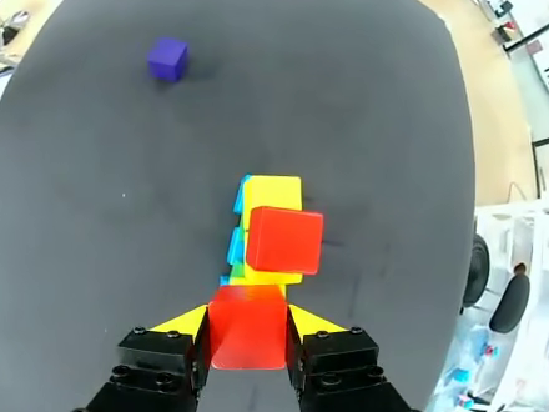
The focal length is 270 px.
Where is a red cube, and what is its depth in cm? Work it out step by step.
Pixel: (283, 241)
Endpoints: (280, 271), (288, 209)
Apparent size = √((288 − 280)² + (271 − 209)²) = 63 px
Actual size ≈ 2.8 cm
Depth = focal length × actual size / apparent size = 270 × 2.8 / 63 = 12.0 cm
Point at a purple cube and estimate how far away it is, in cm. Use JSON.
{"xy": [167, 59], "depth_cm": 20.1}
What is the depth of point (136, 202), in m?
0.215
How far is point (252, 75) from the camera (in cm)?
24.4
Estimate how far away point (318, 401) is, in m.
0.058
